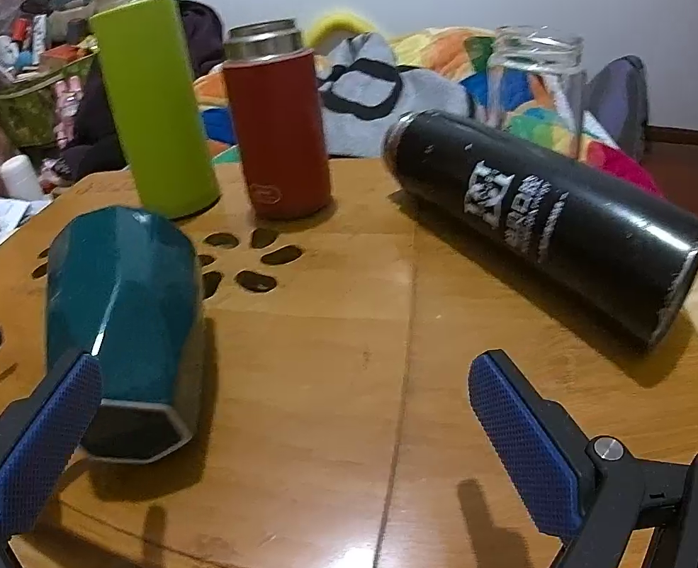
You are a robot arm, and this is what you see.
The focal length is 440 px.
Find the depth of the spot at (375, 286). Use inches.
9.0 inches.
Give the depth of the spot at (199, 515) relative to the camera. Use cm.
13.3 centimetres.
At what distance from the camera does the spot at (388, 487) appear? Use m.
0.142 metres.
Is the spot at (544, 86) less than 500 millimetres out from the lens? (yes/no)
Yes.
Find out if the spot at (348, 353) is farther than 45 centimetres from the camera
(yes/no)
No.
